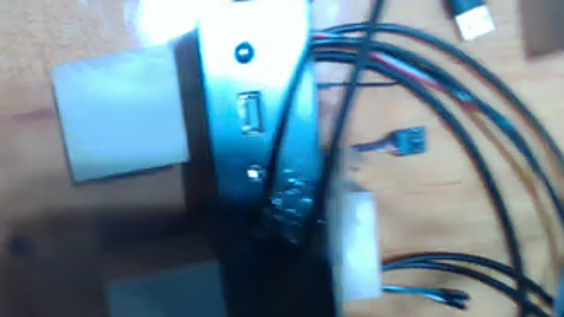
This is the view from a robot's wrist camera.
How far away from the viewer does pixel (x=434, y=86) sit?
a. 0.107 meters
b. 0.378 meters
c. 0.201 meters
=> b
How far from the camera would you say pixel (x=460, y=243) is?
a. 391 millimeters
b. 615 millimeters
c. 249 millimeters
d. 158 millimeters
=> a
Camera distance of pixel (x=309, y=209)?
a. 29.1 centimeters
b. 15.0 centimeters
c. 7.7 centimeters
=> a
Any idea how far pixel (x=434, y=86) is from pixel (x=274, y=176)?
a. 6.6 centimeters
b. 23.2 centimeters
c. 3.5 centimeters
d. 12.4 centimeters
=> d
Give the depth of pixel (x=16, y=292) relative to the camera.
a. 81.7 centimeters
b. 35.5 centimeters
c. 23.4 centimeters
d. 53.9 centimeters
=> b
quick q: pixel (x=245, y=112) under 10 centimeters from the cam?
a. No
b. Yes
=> a
